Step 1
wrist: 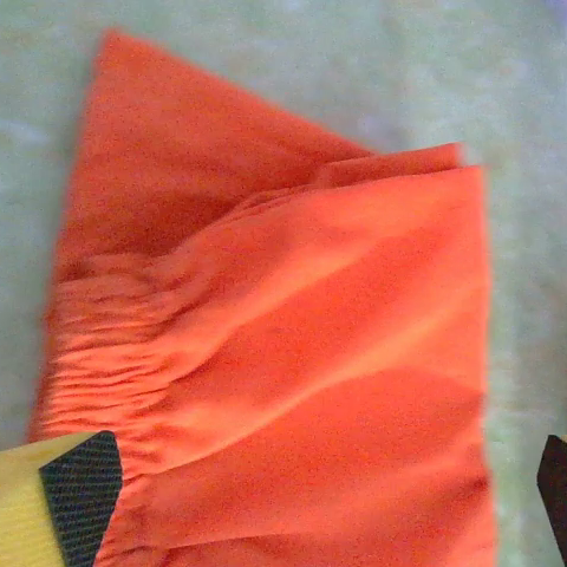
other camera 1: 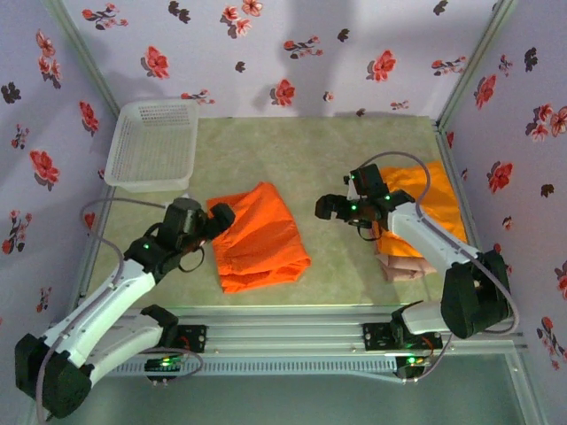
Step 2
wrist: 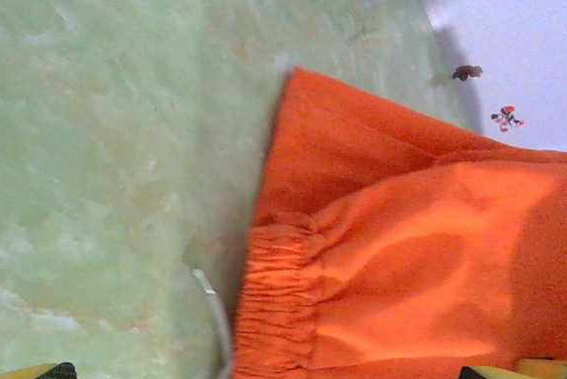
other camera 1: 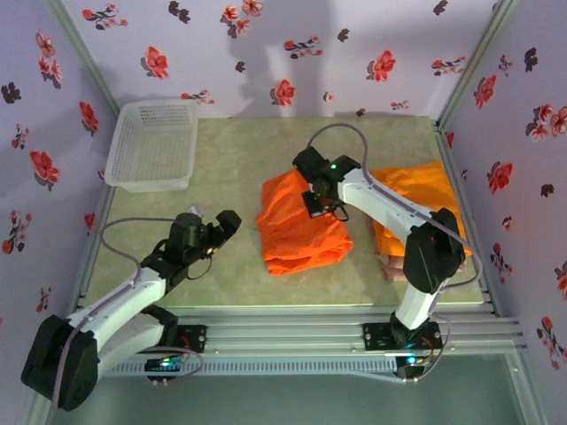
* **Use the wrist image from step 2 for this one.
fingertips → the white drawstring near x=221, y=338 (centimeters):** 12.9
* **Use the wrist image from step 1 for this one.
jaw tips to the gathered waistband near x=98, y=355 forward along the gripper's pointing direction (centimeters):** 6.6
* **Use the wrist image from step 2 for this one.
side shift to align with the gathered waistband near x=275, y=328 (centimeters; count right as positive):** +0.5
